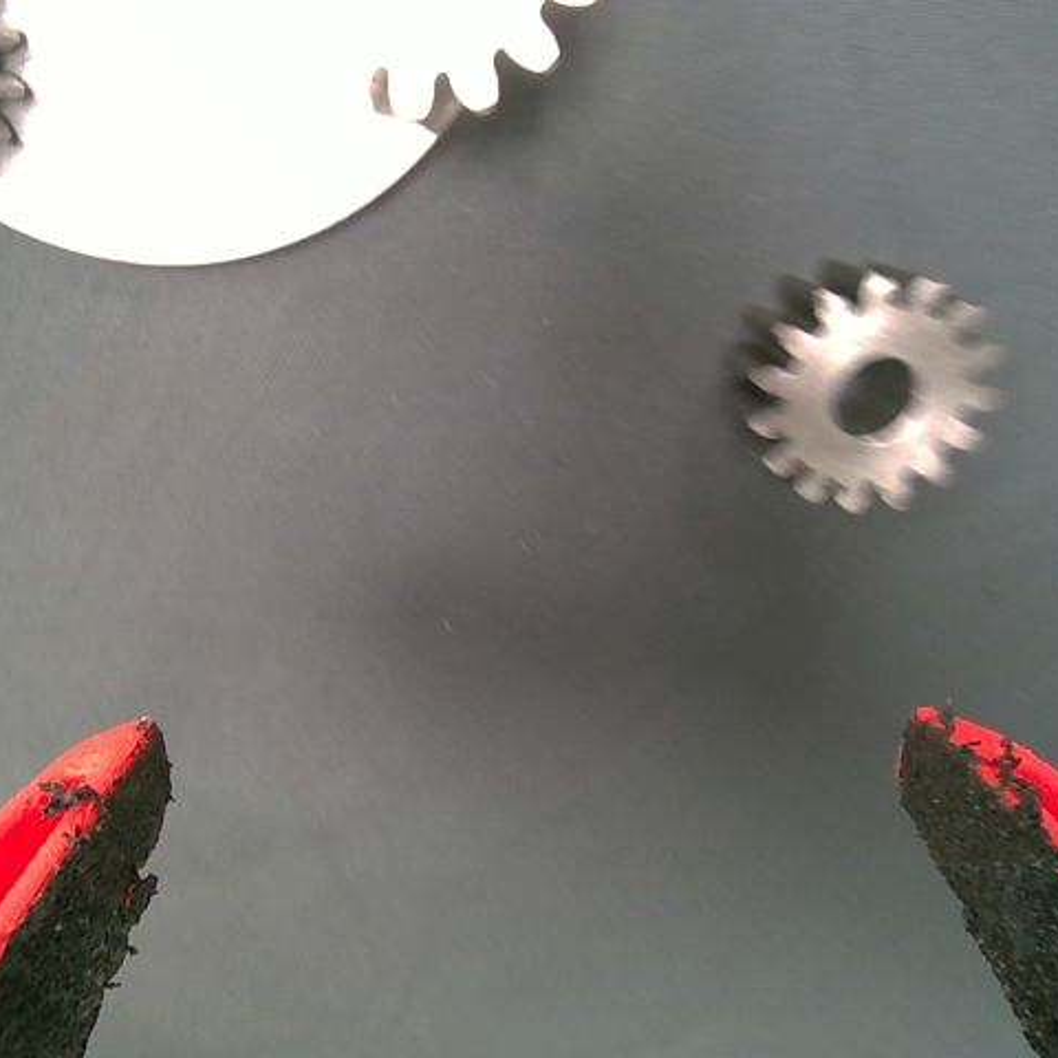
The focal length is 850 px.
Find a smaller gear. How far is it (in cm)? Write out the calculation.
Position in the image: (876, 395)
Endpoints: (816, 501), (932, 280)
Size in the image = √((932 - 816)² + (501 - 280)²) = 250 px
Actual size ≈ 4.2 cm
Distance = focal length · actual size / size in the image = 850 · 4.2 / 250 = 14.3 cm
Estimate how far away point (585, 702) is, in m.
0.204
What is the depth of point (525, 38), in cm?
11.2
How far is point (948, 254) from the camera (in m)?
0.159
